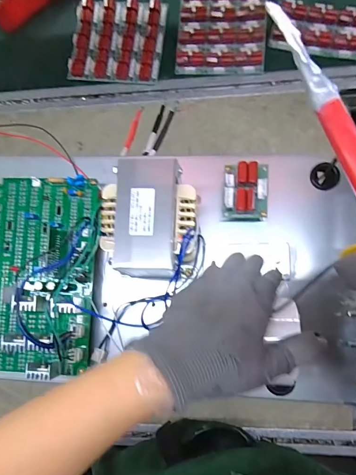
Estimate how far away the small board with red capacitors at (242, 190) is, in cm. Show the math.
Edges: (245, 160), (245, 221)
True size ≈ 6.2 cm
Size in the image = 221 − 160 = 61 px
Focal length ≈ 330 px
Depth = focal length × true size ÷ size in the image = 330 × 6.2 ÷ 61 = 33.5 cm
